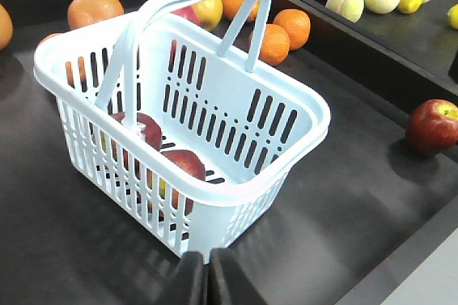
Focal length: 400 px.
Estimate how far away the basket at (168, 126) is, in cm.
45.0
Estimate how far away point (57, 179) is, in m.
0.48
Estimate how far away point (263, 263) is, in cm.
44.3
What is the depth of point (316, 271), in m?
0.45
